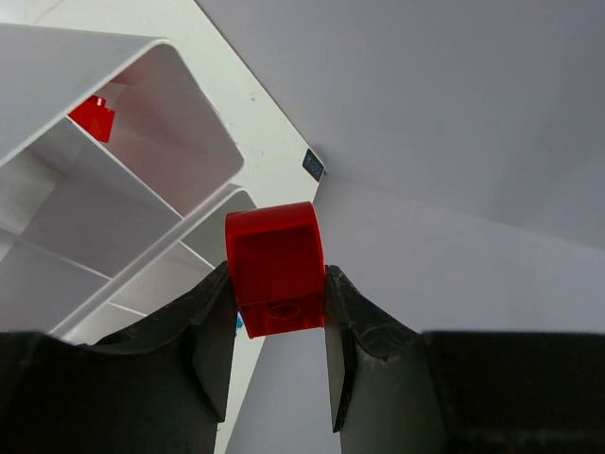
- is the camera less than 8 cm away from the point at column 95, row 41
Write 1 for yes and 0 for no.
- 0
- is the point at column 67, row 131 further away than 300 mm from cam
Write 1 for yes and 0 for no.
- 0
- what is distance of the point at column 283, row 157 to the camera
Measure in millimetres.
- about 567 mm
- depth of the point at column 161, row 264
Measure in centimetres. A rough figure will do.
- about 32 cm
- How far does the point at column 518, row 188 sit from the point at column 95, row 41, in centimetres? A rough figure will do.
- about 51 cm
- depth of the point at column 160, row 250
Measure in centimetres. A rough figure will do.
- about 22 cm
